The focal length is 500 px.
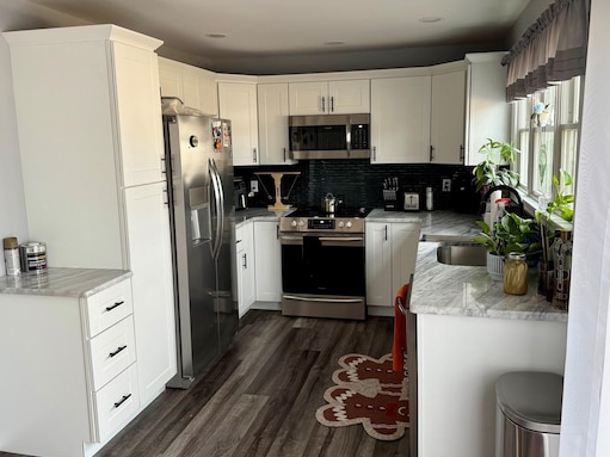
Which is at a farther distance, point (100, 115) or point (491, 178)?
point (491, 178)

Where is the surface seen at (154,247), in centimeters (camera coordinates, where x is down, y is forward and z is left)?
(12, 312, 93)

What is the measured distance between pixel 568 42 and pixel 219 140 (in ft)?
7.87

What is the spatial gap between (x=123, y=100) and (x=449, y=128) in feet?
9.19

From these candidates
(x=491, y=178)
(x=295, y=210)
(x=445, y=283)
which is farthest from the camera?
(x=295, y=210)

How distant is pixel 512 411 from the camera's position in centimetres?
176

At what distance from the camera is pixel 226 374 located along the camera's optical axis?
3600mm

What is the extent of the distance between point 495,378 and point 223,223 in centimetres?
225

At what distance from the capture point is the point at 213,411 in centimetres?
312

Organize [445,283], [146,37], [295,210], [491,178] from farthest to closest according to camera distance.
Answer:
[295,210], [491,178], [146,37], [445,283]

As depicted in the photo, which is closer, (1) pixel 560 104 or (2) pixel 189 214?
(1) pixel 560 104

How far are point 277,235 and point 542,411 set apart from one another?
10.2ft

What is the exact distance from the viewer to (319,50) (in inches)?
189

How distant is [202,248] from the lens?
11.4 ft

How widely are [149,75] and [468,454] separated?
2621 mm

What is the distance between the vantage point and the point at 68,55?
8.90 feet

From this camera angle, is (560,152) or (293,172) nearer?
(560,152)

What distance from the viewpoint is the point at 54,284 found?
8.66ft

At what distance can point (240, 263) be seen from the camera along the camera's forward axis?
178 inches

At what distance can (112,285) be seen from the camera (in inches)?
108

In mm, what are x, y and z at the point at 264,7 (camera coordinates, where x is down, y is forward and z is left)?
(-1396, 3140, 256)

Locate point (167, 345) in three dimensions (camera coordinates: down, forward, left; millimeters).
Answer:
(761, 3331, 895)

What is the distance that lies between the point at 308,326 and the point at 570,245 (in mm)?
2833
